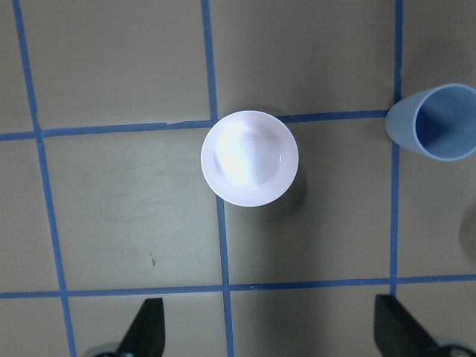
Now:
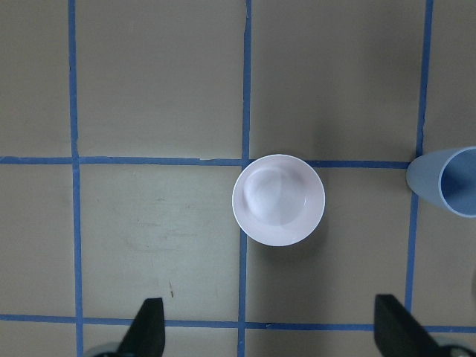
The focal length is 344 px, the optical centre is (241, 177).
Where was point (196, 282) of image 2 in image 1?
[176, 249]
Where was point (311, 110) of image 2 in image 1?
[280, 61]
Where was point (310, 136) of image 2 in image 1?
[281, 89]
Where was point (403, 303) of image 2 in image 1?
[387, 255]
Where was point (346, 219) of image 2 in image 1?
[325, 174]
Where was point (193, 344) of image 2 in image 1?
[179, 310]
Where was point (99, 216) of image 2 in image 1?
[70, 190]
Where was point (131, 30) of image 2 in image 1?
out of view
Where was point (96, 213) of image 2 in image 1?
[66, 187]
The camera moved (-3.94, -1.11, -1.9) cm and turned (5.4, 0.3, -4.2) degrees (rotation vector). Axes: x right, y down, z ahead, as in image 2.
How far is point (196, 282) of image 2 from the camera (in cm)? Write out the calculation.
Match in image 1: (176, 249)
Lens distortion: small
With the camera's turn undone = (176, 249) rotated by (-5.4, -0.3, 4.2) degrees = (166, 278)
Disparity in x = 166 - 196 = -30 px
Pixels from centre = 166 - 241 = -75 px
Depth = (focal length · move right - pixels from centre · move ahead) / disparity = (344 · (-3.94) - (-75) · (-1.9)) / (-30) = (-1355.36 - 142.5) / (-30) = -1497.86 / (-30) = 49.9 cm
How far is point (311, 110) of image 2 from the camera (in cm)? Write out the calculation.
Match in image 1: (280, 61)
Lens distortion: small
With the camera's turn undone = (280, 61) rotated by (-5.4, -0.3, 4.2) degrees = (284, 99)
Disparity in x = 284 - 311 = -27 px
Pixels from centre = 284 - 241 = 43 px
Depth = (focal length · move right - pixels from centre · move ahead) / disparity = (344 · (-3.94) - 43 · (-1.9)) / (-27) = (-1355.36 - (-81.7)) / (-27) = -1273.66 / (-27) = 47.2 cm
